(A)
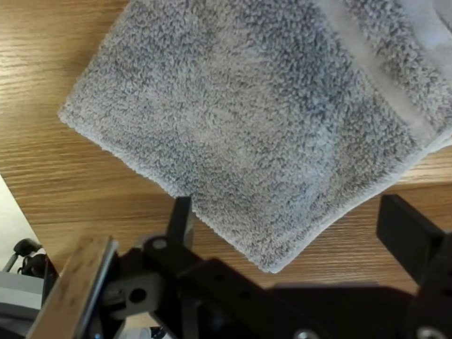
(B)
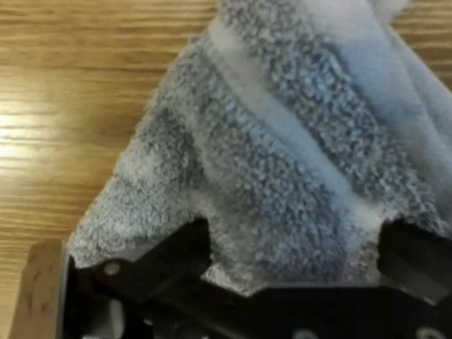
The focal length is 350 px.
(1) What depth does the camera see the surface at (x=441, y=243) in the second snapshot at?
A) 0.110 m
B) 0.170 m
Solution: A
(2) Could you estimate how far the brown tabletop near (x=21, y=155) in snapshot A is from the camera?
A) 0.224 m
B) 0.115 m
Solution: A
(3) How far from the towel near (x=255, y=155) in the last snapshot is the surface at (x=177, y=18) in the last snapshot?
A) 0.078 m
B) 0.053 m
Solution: B
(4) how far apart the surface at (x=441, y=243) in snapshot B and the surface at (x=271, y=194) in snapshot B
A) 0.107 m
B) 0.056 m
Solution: B
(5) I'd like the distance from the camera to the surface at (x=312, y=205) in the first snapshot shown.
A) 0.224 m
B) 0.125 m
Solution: A
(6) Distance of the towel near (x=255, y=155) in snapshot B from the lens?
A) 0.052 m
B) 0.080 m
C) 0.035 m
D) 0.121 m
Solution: D
